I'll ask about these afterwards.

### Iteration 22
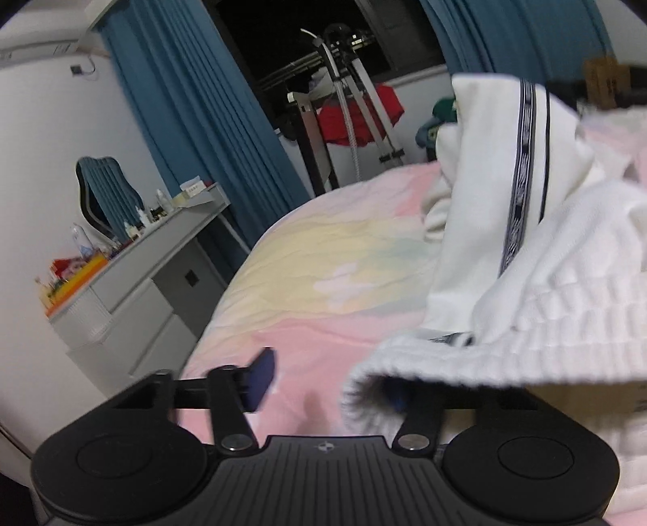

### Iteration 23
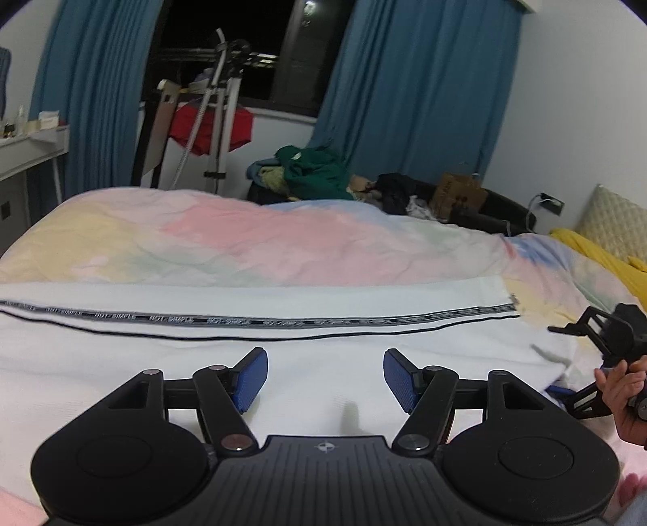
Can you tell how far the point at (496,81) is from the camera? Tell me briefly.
Looks like 171 centimeters.
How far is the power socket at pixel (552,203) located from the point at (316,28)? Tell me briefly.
196 centimeters or so.
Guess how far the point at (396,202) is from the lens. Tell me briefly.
It's roughly 154 centimeters from the lens.
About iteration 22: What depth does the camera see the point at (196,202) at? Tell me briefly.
Roughly 150 centimeters.
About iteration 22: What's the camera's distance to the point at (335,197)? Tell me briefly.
54 centimeters from the camera.
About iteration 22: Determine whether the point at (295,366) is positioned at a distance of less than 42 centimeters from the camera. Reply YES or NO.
YES
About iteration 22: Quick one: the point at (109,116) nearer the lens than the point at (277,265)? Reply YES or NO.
NO
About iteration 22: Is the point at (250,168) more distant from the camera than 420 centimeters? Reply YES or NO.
NO
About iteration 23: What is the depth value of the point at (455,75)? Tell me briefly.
Looks like 164 centimeters.
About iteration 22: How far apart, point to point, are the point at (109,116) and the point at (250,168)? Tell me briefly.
Close to 108 centimeters.
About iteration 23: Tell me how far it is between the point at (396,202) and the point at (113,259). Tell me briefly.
I get 142 centimeters.
